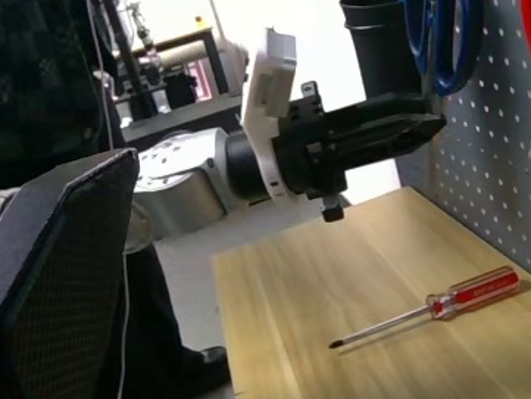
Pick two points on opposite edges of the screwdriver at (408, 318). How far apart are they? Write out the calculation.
Actual size ~ 17.5 cm
Opposite edges: (335, 348), (516, 275)
Apparent size = sqrt((516 - 335)**2 + (348 - 275)**2) = 195 px
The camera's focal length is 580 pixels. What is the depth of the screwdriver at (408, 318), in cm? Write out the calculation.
Distance = focal length * actual size / apparent size = 580 * 17.5 / 195 = 52.1 cm
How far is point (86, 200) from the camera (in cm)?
7.8
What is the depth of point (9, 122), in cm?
86.2
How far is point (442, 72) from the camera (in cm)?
42.3
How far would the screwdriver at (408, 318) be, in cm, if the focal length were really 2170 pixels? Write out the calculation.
Distance = focal length * actual size / apparent size = 2170 * 17.5 / 195 = 194.7 cm
